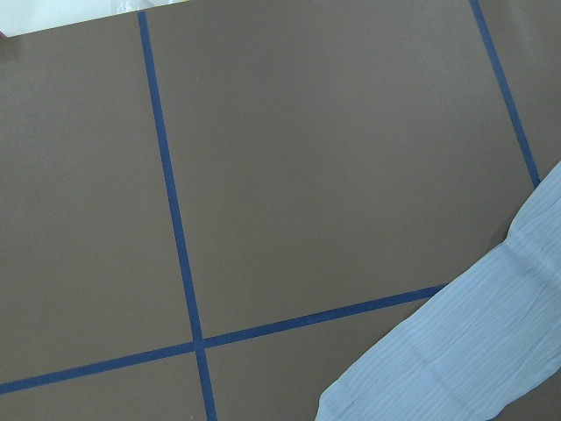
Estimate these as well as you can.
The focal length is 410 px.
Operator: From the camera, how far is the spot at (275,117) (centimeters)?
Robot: About 47.0 cm.
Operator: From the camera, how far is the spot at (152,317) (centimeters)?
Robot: About 43.1 cm.
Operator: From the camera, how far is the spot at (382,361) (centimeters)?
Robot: About 42.1 cm.
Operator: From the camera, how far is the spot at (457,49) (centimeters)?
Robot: About 48.5 cm.
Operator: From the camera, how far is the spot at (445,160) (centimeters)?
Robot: About 46.1 cm.
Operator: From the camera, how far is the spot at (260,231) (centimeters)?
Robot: About 44.7 cm.
